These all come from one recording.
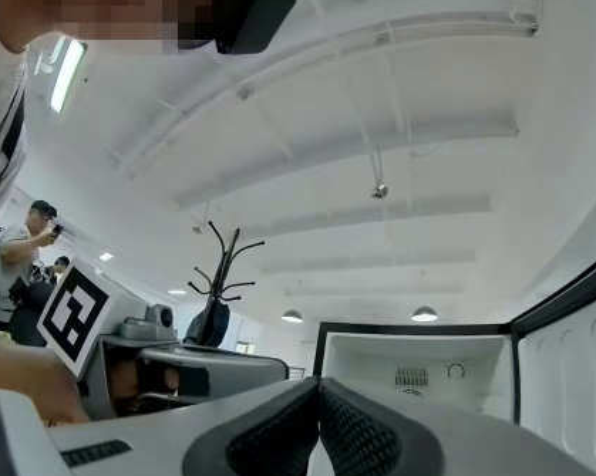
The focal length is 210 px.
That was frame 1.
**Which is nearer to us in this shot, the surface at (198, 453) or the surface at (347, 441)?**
surface at (198, 453)

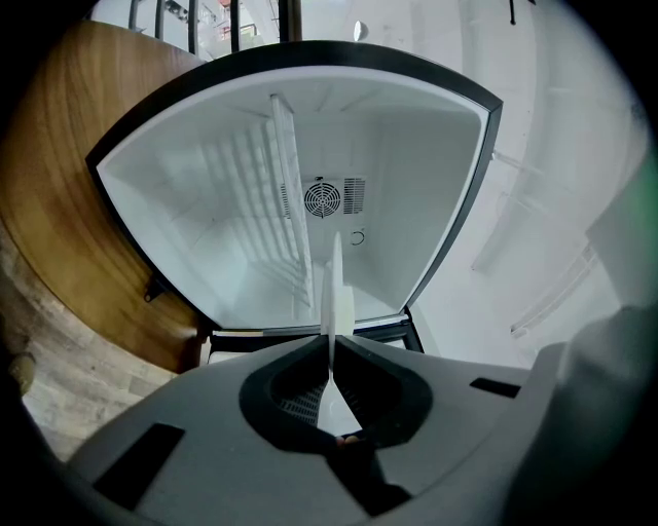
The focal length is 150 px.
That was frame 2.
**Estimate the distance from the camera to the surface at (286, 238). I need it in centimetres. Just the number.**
41.2

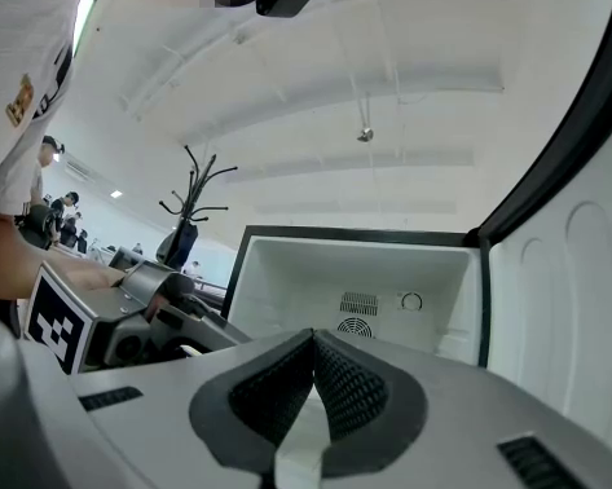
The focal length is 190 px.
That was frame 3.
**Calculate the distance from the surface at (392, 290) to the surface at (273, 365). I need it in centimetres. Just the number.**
44.0

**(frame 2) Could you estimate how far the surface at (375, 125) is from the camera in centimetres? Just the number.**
24.8

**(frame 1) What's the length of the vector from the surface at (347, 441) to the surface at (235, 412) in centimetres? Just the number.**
4.8

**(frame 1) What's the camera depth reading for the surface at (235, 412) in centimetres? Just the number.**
6.0

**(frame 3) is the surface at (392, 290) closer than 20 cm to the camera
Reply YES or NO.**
NO

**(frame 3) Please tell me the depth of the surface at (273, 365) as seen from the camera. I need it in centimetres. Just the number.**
7.2

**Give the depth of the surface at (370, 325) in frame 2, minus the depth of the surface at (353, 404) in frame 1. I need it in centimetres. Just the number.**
26.3

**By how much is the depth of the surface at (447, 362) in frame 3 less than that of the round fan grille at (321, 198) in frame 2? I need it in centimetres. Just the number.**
29.1

